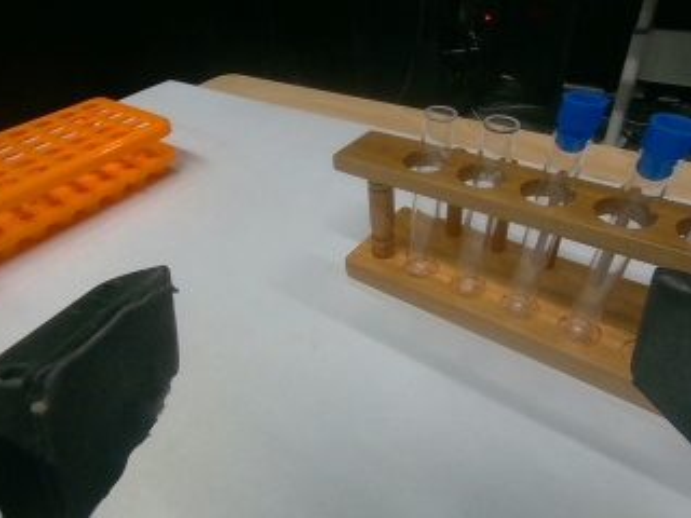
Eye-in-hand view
Give me the depth of the orange rack at (x=16, y=175).
(a) 35cm
(b) 74cm
(a)
For this image, determine the depth of the surface at (x=55, y=257).
(a) 53cm
(b) 35cm
(b)
Relative to the camera, is the surface at (x=262, y=31) farther off than the surface at (x=439, y=352)?
(a) Yes
(b) No
(a)
